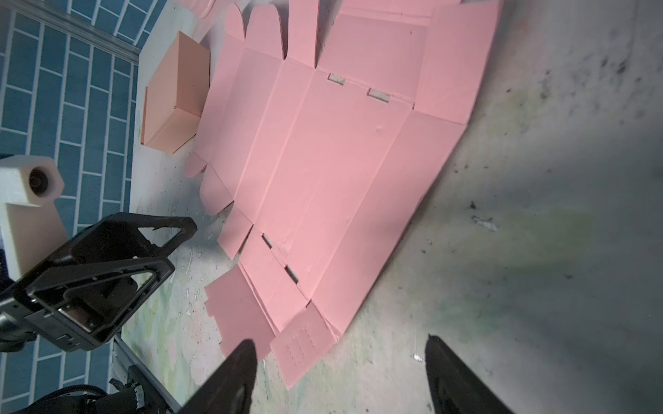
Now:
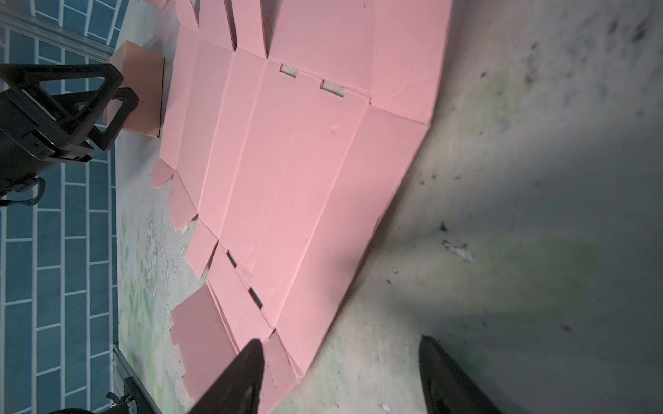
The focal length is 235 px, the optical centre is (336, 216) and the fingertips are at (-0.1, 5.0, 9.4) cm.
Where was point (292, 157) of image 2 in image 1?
[336, 150]
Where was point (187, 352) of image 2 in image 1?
[223, 322]
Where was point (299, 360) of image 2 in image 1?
[337, 323]
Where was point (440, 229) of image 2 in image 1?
[470, 207]
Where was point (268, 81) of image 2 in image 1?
[315, 87]
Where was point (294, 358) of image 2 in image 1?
[331, 322]
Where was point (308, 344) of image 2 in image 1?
[347, 308]
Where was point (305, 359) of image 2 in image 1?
[343, 322]
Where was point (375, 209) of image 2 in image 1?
[416, 193]
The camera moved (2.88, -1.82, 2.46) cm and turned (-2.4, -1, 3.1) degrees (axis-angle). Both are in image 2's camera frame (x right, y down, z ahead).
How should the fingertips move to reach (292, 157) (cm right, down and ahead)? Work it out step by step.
Same point in image 1: (336, 150)
Lens distortion: small
Without the rotation = (336, 150) rotated by (2.4, 1, -3.1) degrees = (336, 139)
Parallax in x = 336 - 292 = 44 px
Pixels from centre = 336 - 336 = 0 px
Depth = (focal length * move right - pixels from centre * move ahead) / parallax = (235 * 2.88 - 0 * 2.46) / 44 = (676.8 - 0) / 44 = 676.8 / 44 = 15.4 cm
Right of the camera ≈ -2.9 cm
Down from the camera ≈ -3.6 cm
From the fingertips = (right, down, depth) - fingertips = (-2.9, -3.6, 15.4) - (-0.1, 5.0, 9.4) = (-2.8, -8.6, 6.0) cm
Between the fingers? no
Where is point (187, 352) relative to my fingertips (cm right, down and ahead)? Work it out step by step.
Same point in image 1: (223, 322)
Lens distortion: small
Without the rotation = (223, 322) rotated by (2.4, 1, -3.1) degrees = (235, 315)
Parallax in x = 235 - 187 = 48 px
Pixels from centre = 235 - 336 = -101 px
Depth = (focal length * move right - pixels from centre * move ahead) / parallax = (235 * 2.88 - (-101) * 2.46) / 48 = (676.8 - (-248.46)) / 48 = 925.26 / 48 = 19.3 cm
Right of the camera ≈ -12.4 cm
Down from the camera ≈ 10.5 cm
From the fingertips = (right, down, depth) - fingertips = (-12.4, 10.5, 19.3) - (-0.1, 5.0, 9.4) = (-12.3, 5.5, 9.9) cm
Between the fingers? no
